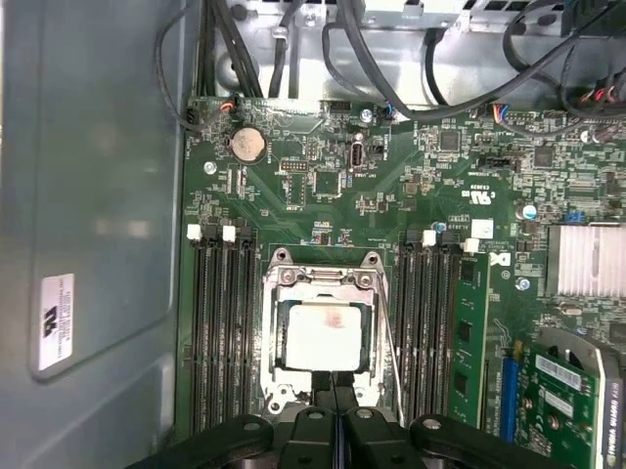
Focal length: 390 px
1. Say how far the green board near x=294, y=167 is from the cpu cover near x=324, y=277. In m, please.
0.069 m
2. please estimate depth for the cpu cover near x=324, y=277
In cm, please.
23.2 cm
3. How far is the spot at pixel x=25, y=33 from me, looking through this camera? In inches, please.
4.2 in
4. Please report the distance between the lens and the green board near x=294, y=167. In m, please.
0.238 m
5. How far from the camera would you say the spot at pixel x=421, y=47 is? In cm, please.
24.8 cm
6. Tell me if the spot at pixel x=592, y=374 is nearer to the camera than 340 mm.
yep
